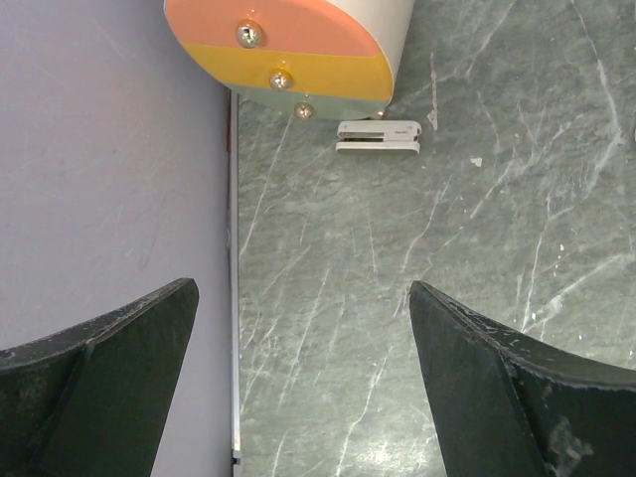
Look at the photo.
How much extra distance from the camera does the table at (397, 238) have compared with the spot at (78, 384) (centimetres)? Leave out the unit. Answer: 40.6
Depth reading at the spot at (106, 210) (centimetres)? Leave out the unit. Answer: 37.8
Estimate depth: the spot at (200, 321). (Unit: centimetres) Leave out the unit. Answer: 50.7
Does the spot at (24, 124) lie farther from the camera than the spot at (625, 163)? Yes or no? Answer: No.
From the camera's viewpoint, is the spot at (390, 392) closer in than the spot at (529, 448)? Yes or no? Answer: No.
What is the Euclidean distance between the table at (397, 238) and the spot at (529, 448) (centimetres)? Leave out the unit. Answer: 42.2
The spot at (78, 384) from the spot at (390, 392), distance (centimetres)? Leave out the unit. Answer: 43.9
